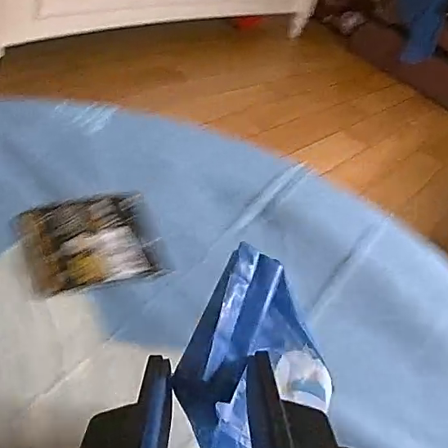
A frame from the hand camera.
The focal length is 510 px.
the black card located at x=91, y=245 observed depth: 24.3 centimeters
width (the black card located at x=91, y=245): 6.4 centimeters
